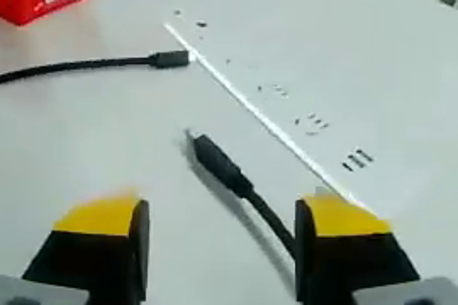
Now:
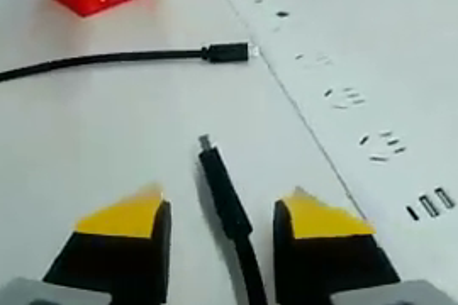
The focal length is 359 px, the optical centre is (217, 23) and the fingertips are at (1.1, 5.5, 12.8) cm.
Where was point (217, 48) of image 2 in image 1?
[162, 55]
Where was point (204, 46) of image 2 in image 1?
[151, 54]
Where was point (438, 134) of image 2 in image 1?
[359, 122]
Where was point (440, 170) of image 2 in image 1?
[359, 138]
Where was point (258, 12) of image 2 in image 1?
[179, 23]
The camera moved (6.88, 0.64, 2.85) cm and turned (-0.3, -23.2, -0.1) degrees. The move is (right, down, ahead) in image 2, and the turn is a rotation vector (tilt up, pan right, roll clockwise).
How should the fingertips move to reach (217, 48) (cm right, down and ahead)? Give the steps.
Same point in image 1: (162, 55)
Lens distortion: small
Corrected for the turn = (162, 55) rotated by (0.3, 23.2, 0.1) degrees = (310, 54)
Shift in x = 310 − 217 = 93 px
Pixels from centre = 310 − 217 = 93 px
Depth = (focal length × move right − pixels from centre × move ahead) / shift = (359 × 6.88 − 93 × 2.85) / 93 = (2469.92 − 265.05) / 93 = 2204.87 / 93 = 23.7 cm
Right of the camera = (x − centre x) × depth / focal length = (217 − 217) × 23.7 / 359 = 0.0 cm
Down from the camera = (y − centre y) × depth / focal length = (48 − 23) × 23.7 / 359 = 1.7 cm
Offset = (right, down, depth) − fingertips = (0.0, 1.7, 23.7) − (1.1, 5.5, 12.8) = (-1.1, -3.8, 10.9) cm
Between the fingers? no
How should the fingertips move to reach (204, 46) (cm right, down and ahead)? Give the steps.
Same point in image 1: (151, 54)
Lens distortion: small
Corrected for the turn = (151, 54) rotated by (0.3, 23.2, 0.1) degrees = (298, 52)
Shift in x = 298 − 204 = 94 px
Pixels from centre = 298 − 217 = 81 px
Depth = (focal length × move right − pixels from centre × move ahead) / shift = (359 × 6.88 − 81 × 2.85) / 94 = (2469.92 − 230.85) / 94 = 2239.07 / 94 = 23.8 cm
Right of the camera = (x − centre x) × depth / focal length = (204 − 217) × 23.8 / 359 = -0.9 cm
Down from the camera = (y − centre y) × depth / focal length = (46 − 23) × 23.8 / 359 = 1.5 cm
Offset = (right, down, depth) − fingertips = (-0.9, 1.5, 23.8) − (1.1, 5.5, 12.8) = (-2.0, -4.0, 11.0) cm
Between the fingers? no
